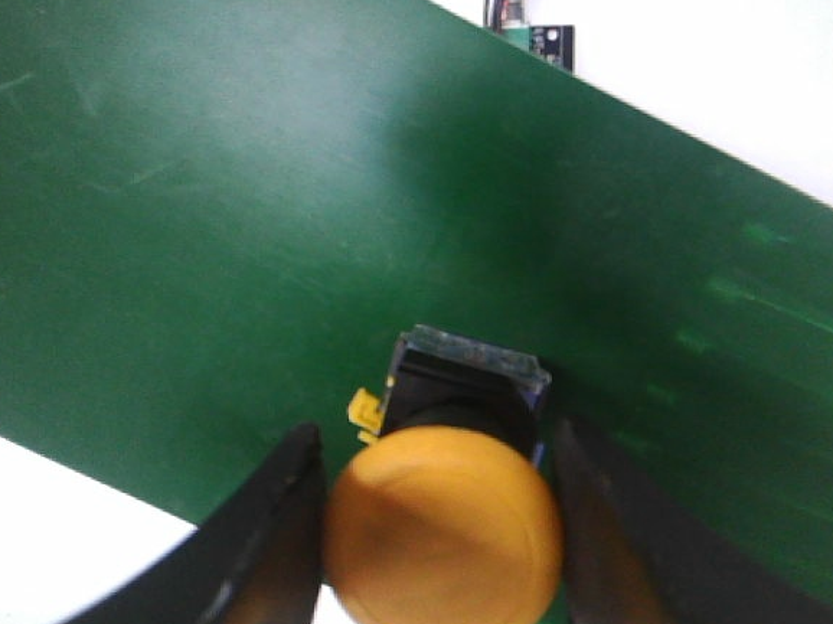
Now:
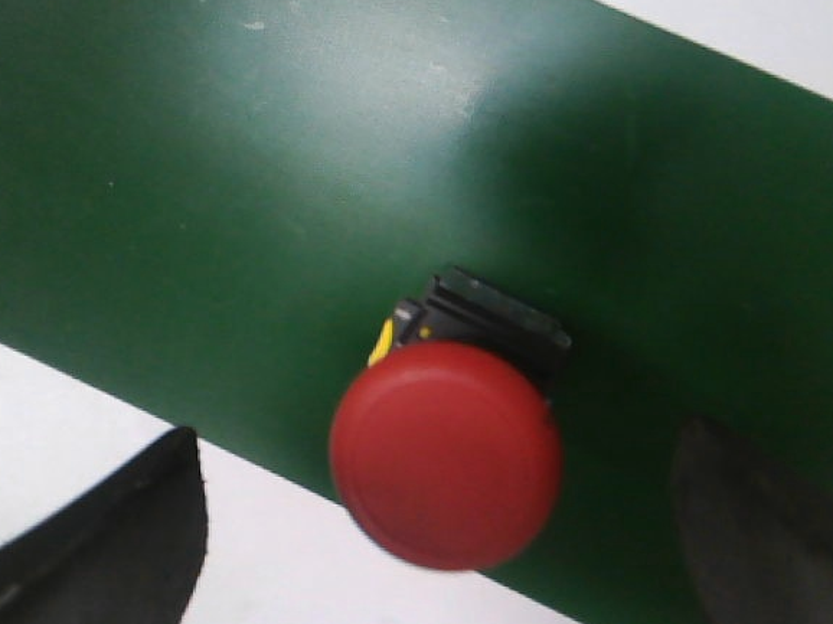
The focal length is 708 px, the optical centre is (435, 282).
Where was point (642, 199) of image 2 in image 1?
[695, 320]
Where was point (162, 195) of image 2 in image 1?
[187, 287]
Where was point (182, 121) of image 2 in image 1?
[215, 211]
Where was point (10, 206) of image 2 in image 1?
[10, 289]
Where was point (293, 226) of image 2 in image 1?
[331, 327]
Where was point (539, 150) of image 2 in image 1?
[596, 266]
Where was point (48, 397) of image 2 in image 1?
[14, 457]
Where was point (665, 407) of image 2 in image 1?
[702, 521]
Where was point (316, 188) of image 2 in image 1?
[359, 289]
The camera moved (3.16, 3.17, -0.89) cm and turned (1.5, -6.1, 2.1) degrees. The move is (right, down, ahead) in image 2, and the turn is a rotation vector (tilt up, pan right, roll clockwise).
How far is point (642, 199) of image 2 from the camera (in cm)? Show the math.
Same point in image 1: (695, 320)
Lens distortion: small
Corrected for the turn = (695, 320) rotated by (-1.5, 6.1, -2.1) degrees = (787, 329)
Parallax in x = 787 - 642 = 145 px
Pixels from centre = 787 - 435 = 352 px
Depth = (focal length × move right - pixels from centre × move ahead) / parallax = (708 × 3.16 - 352 × (-0.89)) / 145 = (2237.28 - (-313.28)) / 145 = 2550.56 / 145 = 17.6 cm
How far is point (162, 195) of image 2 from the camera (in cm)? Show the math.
Same point in image 1: (187, 287)
Lens distortion: small
Corrected for the turn = (187, 287) rotated by (-1.5, 6.1, -2.1) degrees = (269, 313)
Parallax in y = 313 - 195 = 118 px
Pixels from centre = 313 - 282 = 31 px
Depth = (focal length × move down - pixels from centre × move ahead) / parallax = (708 × 3.17 - 31 × (-0.89)) / 118 = (2244.36 - (-27.59)) / 118 = 2271.95 / 118 = 19.3 cm
